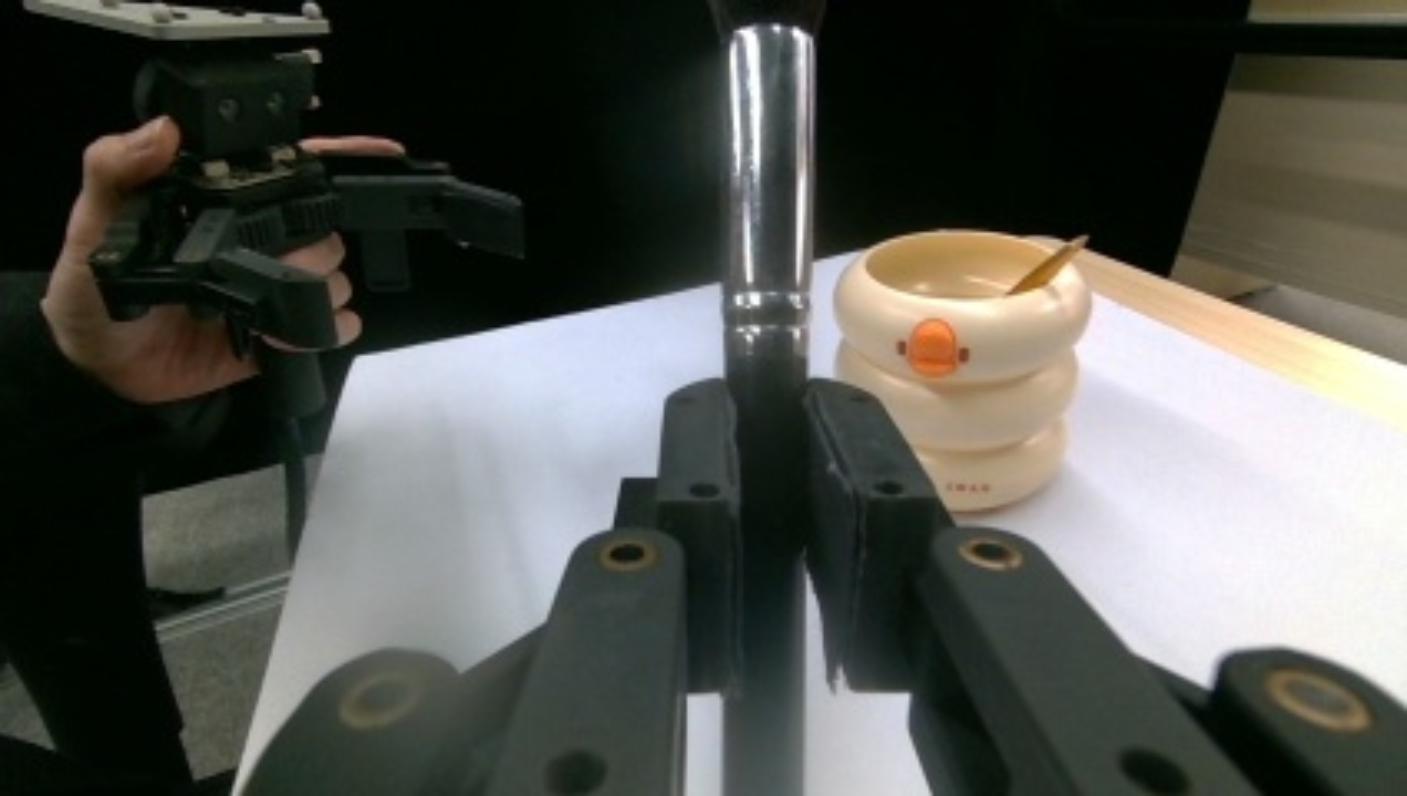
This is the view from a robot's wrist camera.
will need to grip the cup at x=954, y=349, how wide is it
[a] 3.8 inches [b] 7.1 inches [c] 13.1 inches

[a] 3.8 inches

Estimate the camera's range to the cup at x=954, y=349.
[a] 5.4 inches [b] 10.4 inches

[b] 10.4 inches

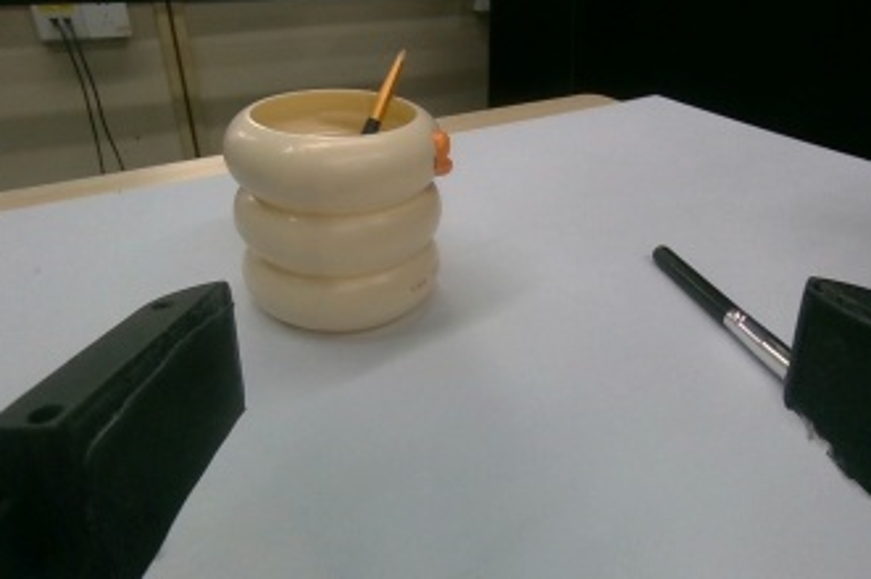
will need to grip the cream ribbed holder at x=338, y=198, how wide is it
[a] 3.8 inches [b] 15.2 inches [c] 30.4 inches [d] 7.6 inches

[a] 3.8 inches

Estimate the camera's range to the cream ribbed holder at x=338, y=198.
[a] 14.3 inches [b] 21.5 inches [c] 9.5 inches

[c] 9.5 inches

